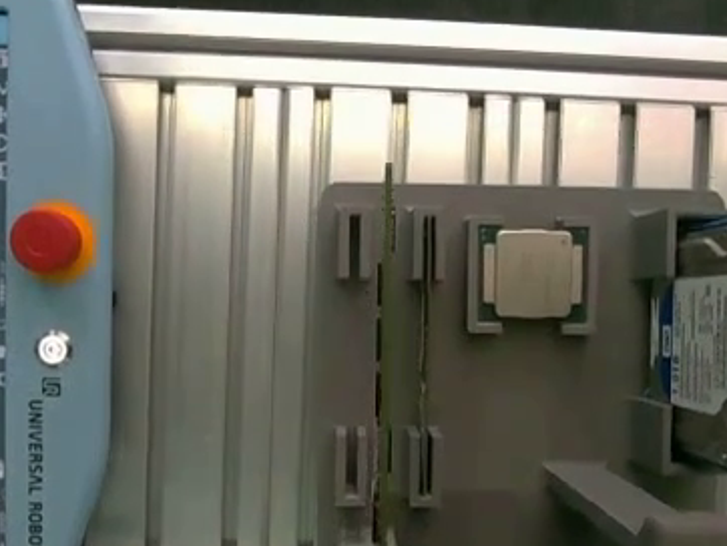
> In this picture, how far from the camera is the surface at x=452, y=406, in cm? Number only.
40.2
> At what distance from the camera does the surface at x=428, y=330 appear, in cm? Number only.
40.3
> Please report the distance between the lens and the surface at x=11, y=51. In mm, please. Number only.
367
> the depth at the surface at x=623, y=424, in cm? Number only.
40.7
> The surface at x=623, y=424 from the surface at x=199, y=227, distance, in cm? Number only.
24.1
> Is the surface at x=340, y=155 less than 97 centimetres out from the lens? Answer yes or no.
Yes
